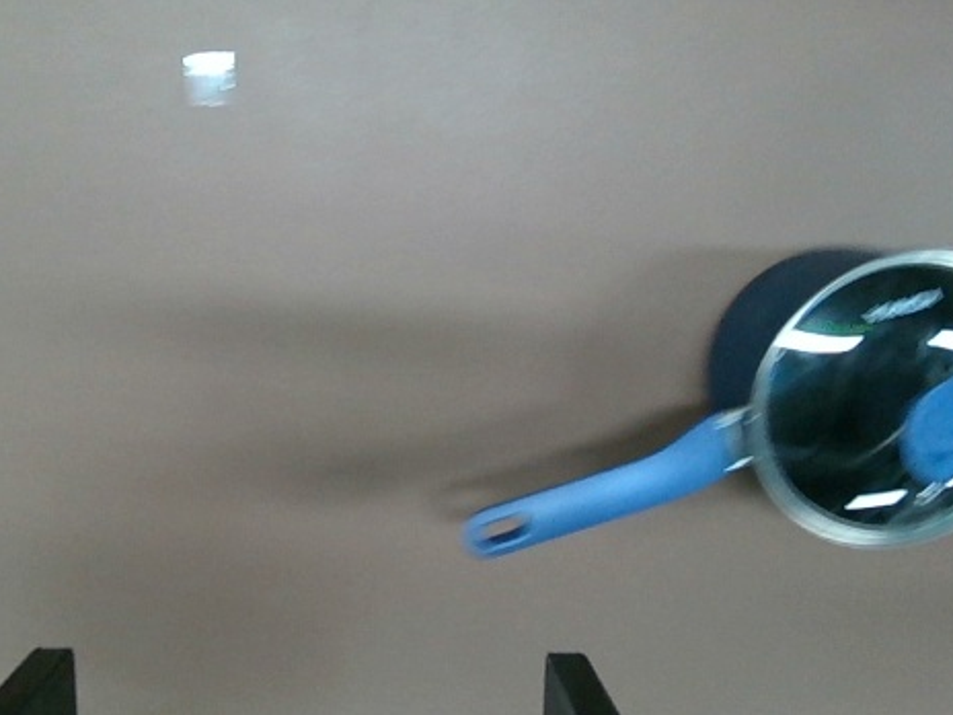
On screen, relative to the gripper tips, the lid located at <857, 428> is higher.
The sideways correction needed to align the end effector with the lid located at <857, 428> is 0.289 m to the right.
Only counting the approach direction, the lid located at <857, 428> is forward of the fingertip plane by 0.284 m.
